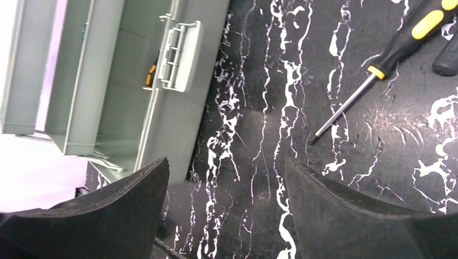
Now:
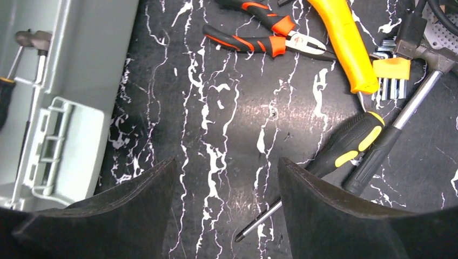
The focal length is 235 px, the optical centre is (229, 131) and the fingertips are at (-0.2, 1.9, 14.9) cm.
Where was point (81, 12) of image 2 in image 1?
out of view
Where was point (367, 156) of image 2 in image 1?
out of view
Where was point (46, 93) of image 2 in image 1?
[172, 19]
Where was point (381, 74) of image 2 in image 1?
out of view
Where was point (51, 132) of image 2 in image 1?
[173, 44]
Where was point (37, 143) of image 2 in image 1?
[166, 51]
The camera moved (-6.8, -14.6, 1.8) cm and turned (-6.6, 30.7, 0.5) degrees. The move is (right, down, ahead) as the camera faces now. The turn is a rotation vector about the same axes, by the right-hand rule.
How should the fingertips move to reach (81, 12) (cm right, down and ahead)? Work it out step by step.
Same point in image 1: out of view, so can't triangulate
Depth: about 20.0 cm
Right of the camera: about -12.8 cm
Down from the camera: about -10.4 cm
From the fingertips = (right, down, depth) - fingertips = (-12.8, -10.4, 20.0) - (-0.2, 1.9, 14.9) = (-12.6, -12.3, 5.1) cm
Is that point where the fingertips would close? no
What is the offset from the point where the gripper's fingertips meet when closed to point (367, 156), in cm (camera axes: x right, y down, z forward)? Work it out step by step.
Same point in image 1: out of view, so can't triangulate
Depth: about 23.8 cm
Right of the camera = (x - centre x) * depth / focal length = (367 - 229) * 23.8 / 235 = 14.0 cm
Down from the camera = (y - centre y) * depth / focal length = (156 - 131) * 23.8 / 235 = 2.5 cm
From the fingertips = (right, down, depth) - fingertips = (14.0, 2.5, 23.8) - (-0.2, 1.9, 14.9) = (14.2, 0.6, 8.9) cm
Is that point where the fingertips would close? no
